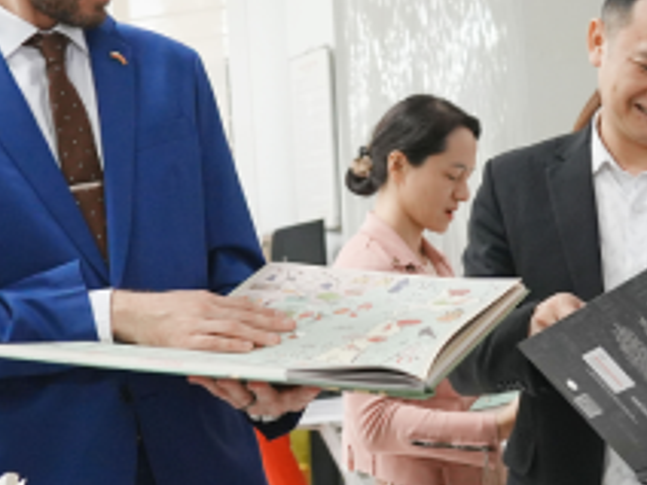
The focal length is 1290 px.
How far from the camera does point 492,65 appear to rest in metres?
5.85

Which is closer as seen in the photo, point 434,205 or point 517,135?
point 434,205

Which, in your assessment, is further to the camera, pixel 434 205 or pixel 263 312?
pixel 434 205

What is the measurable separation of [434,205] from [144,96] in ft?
3.90

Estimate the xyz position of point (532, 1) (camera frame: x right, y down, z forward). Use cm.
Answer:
(113, -130, 687)

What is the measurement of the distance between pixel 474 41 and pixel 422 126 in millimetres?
3261

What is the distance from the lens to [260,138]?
7534mm

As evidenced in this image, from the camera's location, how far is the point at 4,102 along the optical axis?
1.54 meters

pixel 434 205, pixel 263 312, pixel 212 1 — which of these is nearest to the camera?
pixel 263 312

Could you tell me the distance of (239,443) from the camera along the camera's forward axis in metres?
1.59

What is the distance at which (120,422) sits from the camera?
1491 mm

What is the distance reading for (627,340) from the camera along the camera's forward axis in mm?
1262

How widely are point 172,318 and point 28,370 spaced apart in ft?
0.64

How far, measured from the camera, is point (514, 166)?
173 cm

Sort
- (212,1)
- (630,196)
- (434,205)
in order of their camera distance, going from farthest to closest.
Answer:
1. (212,1)
2. (434,205)
3. (630,196)

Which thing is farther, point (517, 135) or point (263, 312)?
point (517, 135)

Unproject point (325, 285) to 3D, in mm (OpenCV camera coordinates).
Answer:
(2, 49, 1506)

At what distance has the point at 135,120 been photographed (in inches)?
63.7

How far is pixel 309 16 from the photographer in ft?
23.3

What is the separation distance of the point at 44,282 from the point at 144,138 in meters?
0.24

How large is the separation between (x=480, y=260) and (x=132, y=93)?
522mm

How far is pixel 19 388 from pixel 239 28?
632 centimetres

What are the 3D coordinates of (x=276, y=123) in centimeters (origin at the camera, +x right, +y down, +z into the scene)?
(-27, -69, 747)
